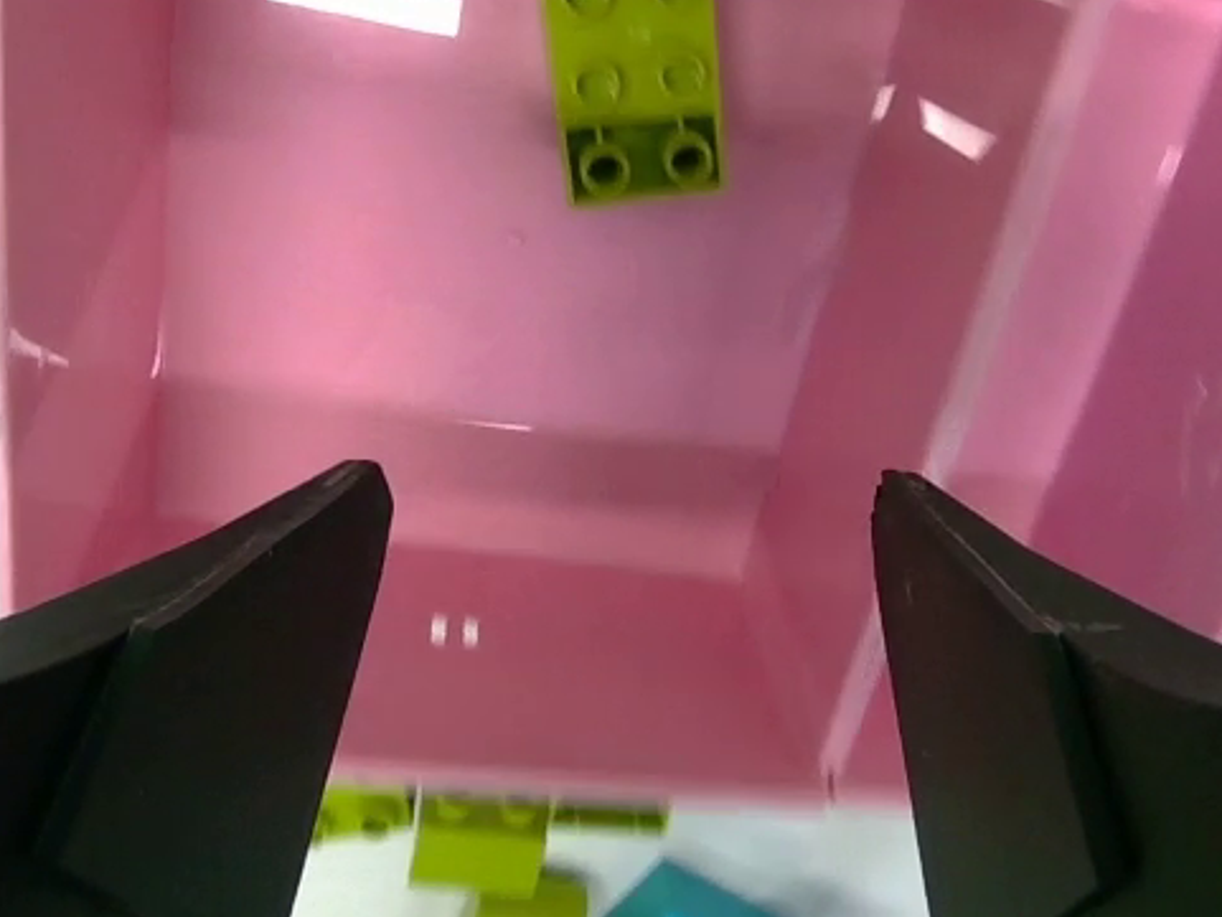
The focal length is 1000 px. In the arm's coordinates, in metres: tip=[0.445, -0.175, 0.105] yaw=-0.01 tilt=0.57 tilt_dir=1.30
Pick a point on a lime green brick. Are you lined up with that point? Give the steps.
Lime green brick: pixel (473, 844)
Spot straight below the gripper: (575, 334)
Gap right in the image ≈ -0.029 m
Gap up in the image ≈ -0.122 m
Image right, in the arm's axes = (cos(yaw), sin(yaw)) = (cos(-0.01), sin(-0.01)) = (1.000, -0.010)
Image up, in the arm's axes = (-sin(yaw), cos(yaw)) = (0.010, 1.000)
Move = gap right × image right + gap up × image up = -0.029 × (1.000, -0.010) + (-0.122) × (0.010, 1.000) = (-0.030, -0.122) m
Goal = tip + move = (0.445, -0.175) + (-0.030, -0.122) = (0.415, -0.297) m
Length of the move = √((-0.030)² + (-0.122)²) = 0.126 m
Lined up (within 0.02 m)? 0.126 ≥ 0.02, so no
